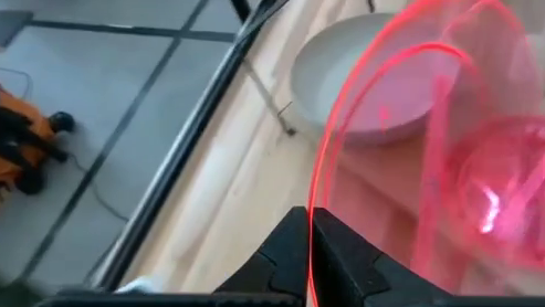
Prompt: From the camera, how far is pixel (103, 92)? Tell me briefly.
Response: Estimated at 2.30 metres.

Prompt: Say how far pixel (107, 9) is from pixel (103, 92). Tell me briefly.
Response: ~0.99 metres

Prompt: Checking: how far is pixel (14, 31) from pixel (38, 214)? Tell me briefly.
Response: 1.90 metres or so.

